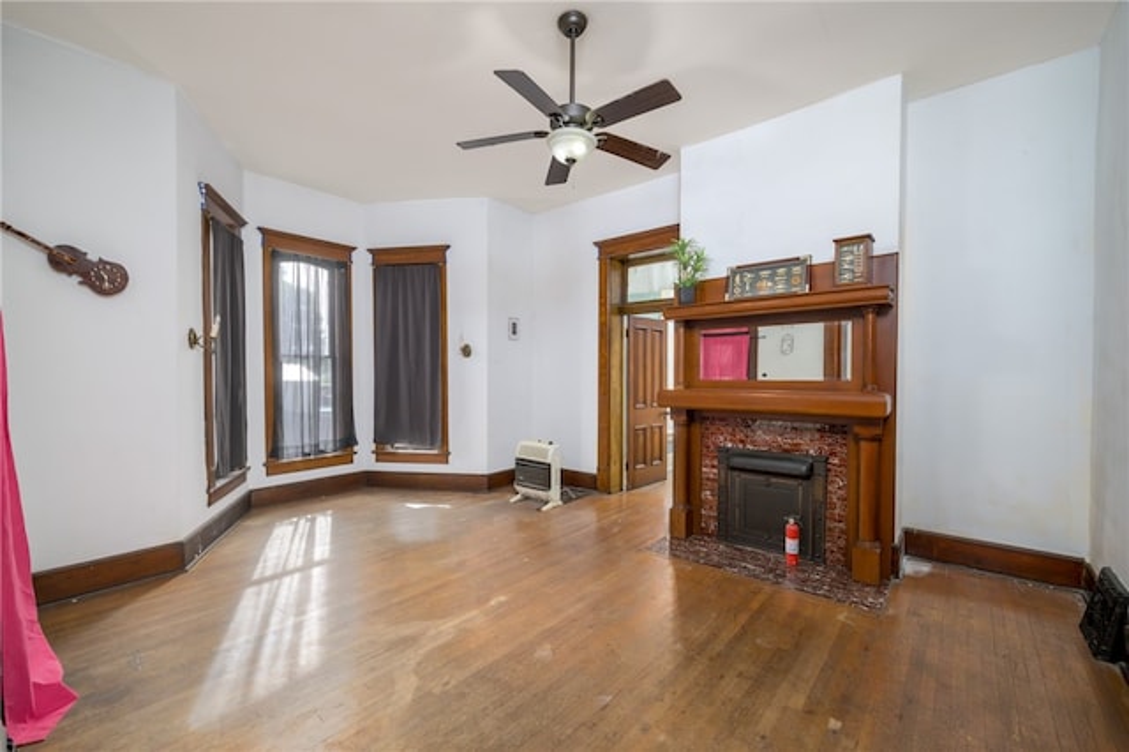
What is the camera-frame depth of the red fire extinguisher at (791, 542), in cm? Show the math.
Edges: (792, 516), (792, 568)
Real span across the view: about 34.9 cm
Span in the image = 568 - 516 = 52 px
Focal length: about 490 px
Distance = focal length * real span / span in the image = 490 * 34.9 / 52 = 328.9 cm
